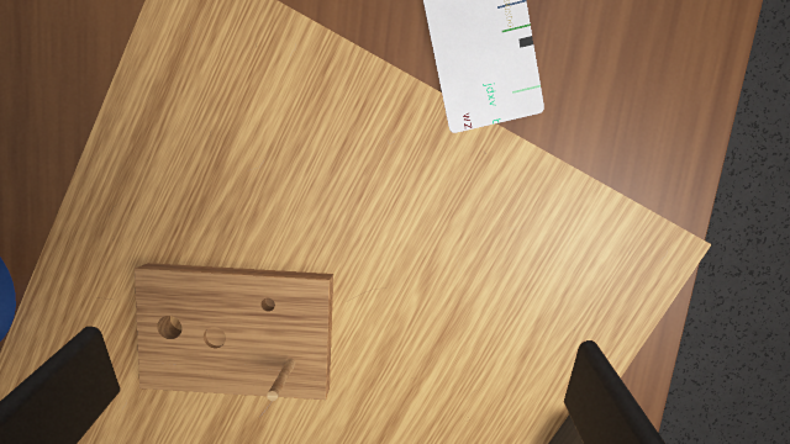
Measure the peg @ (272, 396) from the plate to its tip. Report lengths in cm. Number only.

3

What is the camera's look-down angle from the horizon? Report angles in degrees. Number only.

82

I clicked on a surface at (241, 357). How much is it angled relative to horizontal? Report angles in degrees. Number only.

0

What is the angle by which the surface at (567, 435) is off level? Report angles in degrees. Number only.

90

